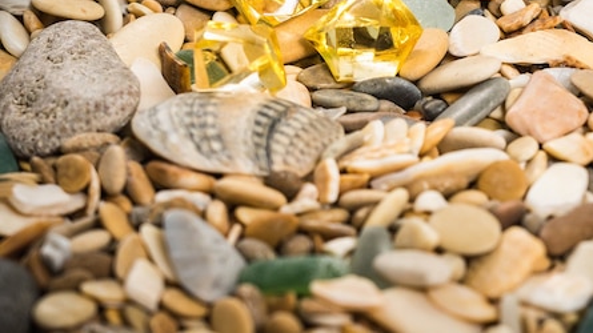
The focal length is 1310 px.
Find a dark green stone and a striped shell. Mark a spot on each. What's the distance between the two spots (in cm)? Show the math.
Dark green stone: at (292, 273), depth ≈ 22.5 cm
Striped shell: at (236, 132), depth ≈ 24.6 cm
Gap in the image plane ≈ 2.6 cm
Depth gap = 24.6 − 22.5 = 2.1 cm
Distance = √(gap in the image plane² + depth gap²) = √(2.6² + 2.1²) = 3.3 cm
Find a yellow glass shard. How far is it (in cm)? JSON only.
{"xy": [365, 36], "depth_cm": 27.0}
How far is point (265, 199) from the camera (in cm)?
23.9
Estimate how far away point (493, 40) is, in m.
0.280
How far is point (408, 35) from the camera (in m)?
0.270
